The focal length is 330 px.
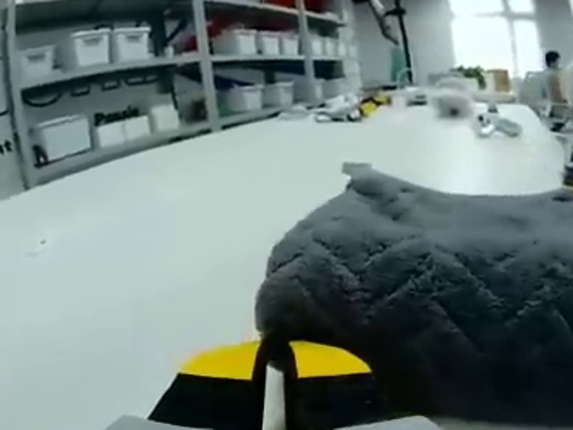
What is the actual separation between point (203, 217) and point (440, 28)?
581.7cm

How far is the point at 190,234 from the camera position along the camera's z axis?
12.98 inches

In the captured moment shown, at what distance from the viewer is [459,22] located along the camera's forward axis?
4.209m

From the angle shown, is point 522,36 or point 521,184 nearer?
point 521,184

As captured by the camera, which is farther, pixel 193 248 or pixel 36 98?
pixel 36 98

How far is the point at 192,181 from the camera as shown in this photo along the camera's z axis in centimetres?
54.8

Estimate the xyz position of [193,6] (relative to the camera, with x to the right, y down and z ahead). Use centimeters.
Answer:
(-74.0, -168.9, 220.1)

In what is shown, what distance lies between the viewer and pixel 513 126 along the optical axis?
0.614 meters

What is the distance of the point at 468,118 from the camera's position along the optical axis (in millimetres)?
934

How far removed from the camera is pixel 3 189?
187.1 centimetres

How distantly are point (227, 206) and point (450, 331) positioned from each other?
0.331 meters

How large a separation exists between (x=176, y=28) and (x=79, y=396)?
3409 mm

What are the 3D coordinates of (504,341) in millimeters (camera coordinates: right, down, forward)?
(81, 47, 95)

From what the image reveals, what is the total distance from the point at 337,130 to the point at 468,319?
0.845 metres

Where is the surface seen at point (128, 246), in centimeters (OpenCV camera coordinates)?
(-16.4, 3.5, 31.4)

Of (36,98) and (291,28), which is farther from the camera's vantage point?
(291,28)

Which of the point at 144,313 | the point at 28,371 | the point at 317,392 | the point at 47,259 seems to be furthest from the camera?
the point at 47,259

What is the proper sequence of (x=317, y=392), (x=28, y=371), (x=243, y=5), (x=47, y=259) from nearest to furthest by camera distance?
(x=317, y=392), (x=28, y=371), (x=47, y=259), (x=243, y=5)

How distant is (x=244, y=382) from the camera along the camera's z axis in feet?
0.277

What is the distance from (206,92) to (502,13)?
4.906m

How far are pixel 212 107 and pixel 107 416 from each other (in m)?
2.710

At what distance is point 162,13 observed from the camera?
2474 mm

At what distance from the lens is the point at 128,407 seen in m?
0.129
